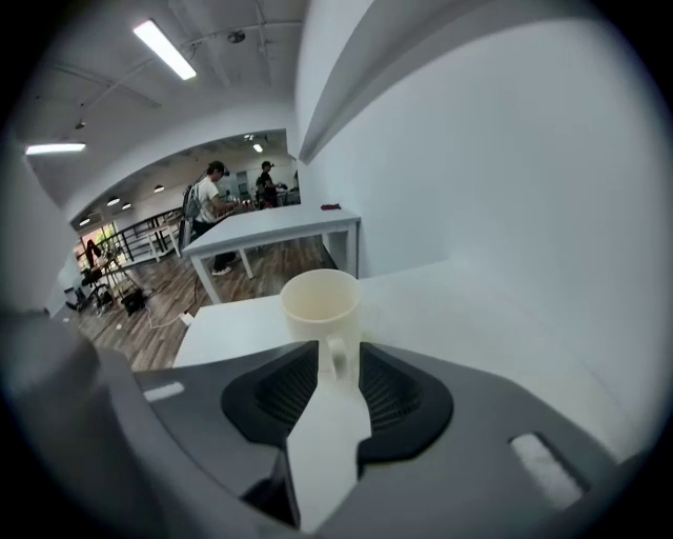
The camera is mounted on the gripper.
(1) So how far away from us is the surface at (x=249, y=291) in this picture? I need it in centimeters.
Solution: It's roughly 147.1 cm from the lens.
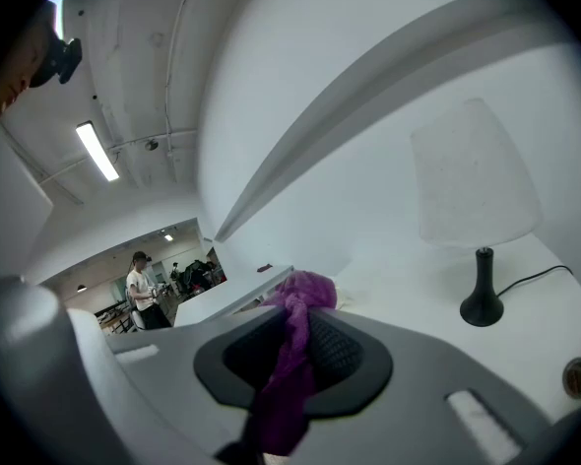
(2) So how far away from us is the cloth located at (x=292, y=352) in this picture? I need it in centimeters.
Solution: It's roughly 9.4 cm from the lens.
